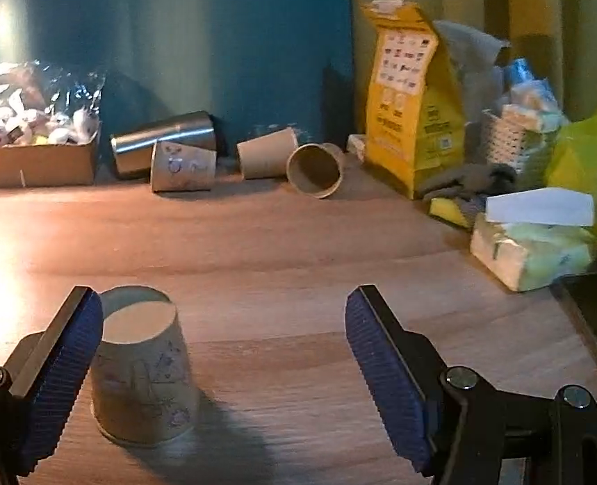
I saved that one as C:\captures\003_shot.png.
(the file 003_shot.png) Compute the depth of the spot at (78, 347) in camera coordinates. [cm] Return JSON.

{"result_cm": 9.2}

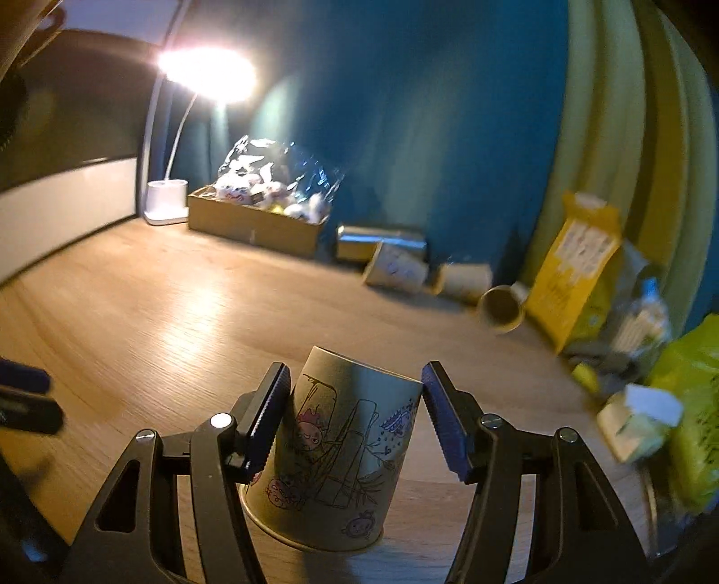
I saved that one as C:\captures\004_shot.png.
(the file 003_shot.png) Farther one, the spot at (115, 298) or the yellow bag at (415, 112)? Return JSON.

{"result": "yellow bag at (415, 112)"}

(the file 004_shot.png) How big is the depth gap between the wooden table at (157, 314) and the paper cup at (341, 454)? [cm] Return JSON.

{"result_cm": 15.6}

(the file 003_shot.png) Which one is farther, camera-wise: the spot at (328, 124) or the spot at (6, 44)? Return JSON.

{"result": "spot at (328, 124)"}

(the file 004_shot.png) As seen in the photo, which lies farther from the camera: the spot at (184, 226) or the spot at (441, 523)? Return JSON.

{"result": "spot at (184, 226)"}

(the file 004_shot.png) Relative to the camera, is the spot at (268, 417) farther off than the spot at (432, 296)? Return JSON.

{"result": false}

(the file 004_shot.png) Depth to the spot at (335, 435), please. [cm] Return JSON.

{"result_cm": 8.0}

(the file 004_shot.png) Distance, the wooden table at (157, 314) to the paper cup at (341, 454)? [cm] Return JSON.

{"result_cm": 25.6}

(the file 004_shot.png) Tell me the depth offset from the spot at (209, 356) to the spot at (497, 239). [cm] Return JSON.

{"result_cm": 30.9}

